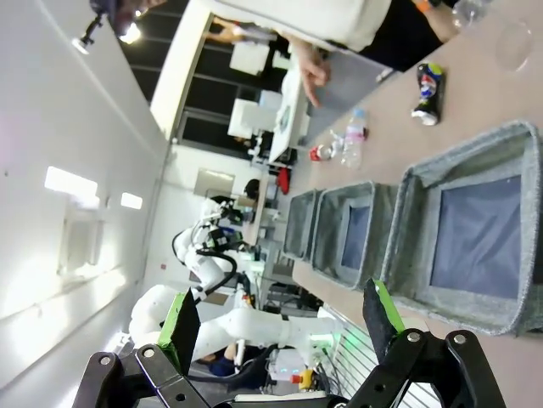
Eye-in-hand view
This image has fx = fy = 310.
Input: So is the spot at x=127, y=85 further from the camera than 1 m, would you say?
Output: Yes.
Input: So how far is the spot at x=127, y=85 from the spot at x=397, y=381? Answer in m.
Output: 4.0
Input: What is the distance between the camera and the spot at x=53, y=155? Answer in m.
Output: 2.1
